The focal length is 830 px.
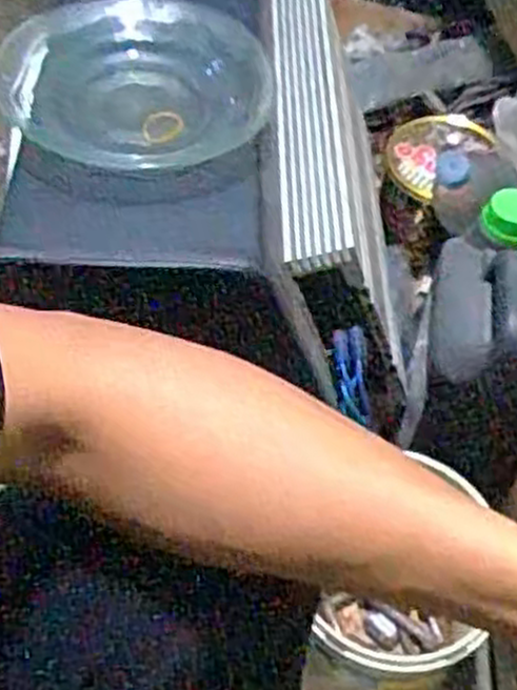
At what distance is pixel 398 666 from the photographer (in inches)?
24.63

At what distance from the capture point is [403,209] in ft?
3.45

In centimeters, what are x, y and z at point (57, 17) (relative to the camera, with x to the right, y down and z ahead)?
(-16.8, -27.4, 68.1)

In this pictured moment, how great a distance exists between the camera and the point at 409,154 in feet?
3.29

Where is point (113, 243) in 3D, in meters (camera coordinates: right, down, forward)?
(-0.116, -0.082, 0.665)

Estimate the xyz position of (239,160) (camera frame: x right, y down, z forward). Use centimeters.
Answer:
(-1.4, -13.6, 60.6)

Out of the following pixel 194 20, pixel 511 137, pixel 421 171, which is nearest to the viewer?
pixel 194 20

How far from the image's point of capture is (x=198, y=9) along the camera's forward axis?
0.69 metres

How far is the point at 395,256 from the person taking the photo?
103.9 cm

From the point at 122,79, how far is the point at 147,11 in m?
0.07

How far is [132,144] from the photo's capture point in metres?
0.62

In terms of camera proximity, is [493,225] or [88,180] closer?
[88,180]

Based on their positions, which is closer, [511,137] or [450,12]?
[511,137]

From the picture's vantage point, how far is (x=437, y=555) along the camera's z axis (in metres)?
0.31

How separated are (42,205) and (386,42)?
0.83 metres

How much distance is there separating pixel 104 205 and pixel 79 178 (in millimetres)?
31

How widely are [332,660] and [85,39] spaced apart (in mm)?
528

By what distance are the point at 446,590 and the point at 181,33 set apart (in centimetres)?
52.4

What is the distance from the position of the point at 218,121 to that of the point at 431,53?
0.71 metres

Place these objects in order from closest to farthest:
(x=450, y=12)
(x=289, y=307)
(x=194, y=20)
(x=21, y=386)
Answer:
(x=21, y=386)
(x=289, y=307)
(x=194, y=20)
(x=450, y=12)

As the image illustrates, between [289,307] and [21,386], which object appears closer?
[21,386]

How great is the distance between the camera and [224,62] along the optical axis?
0.66 metres

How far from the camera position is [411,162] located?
100.2 cm
